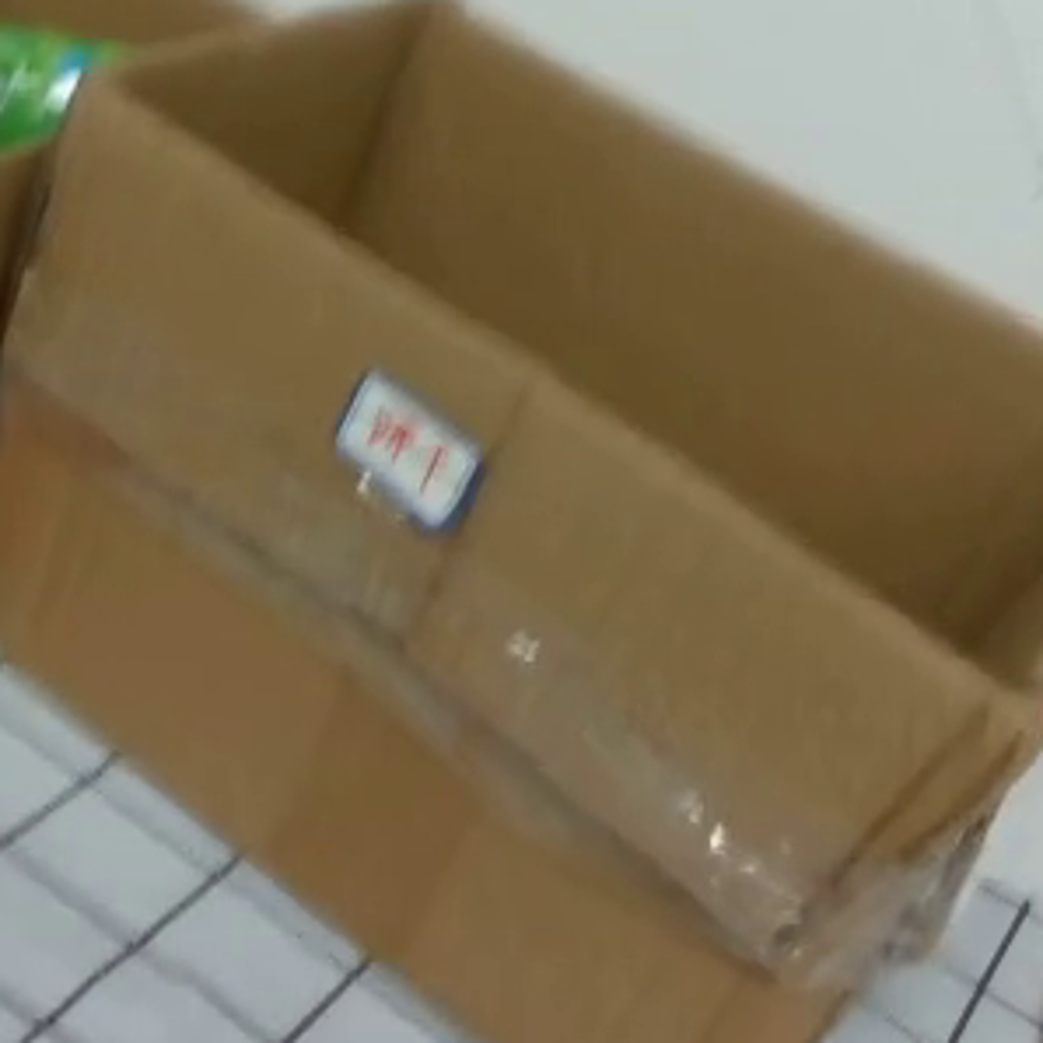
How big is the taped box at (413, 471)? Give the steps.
True span ≈ 27.9 cm
Edge pixels: (30, 230), (984, 831)
Span in the image = √((984 - 30)² + (831 - 230)²) = 1128 px
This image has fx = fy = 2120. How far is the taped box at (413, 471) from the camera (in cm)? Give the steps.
Distance from the camera = focal length × true span / span in the image = 2120 × 27.9 / 1128 = 52.4 cm
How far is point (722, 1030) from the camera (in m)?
0.52
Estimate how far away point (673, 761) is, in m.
0.48
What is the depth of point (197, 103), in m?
0.58
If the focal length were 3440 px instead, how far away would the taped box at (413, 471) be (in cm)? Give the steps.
Distance from the camera = focal length × true span / span in the image = 3440 × 27.9 / 1128 = 85.1 cm
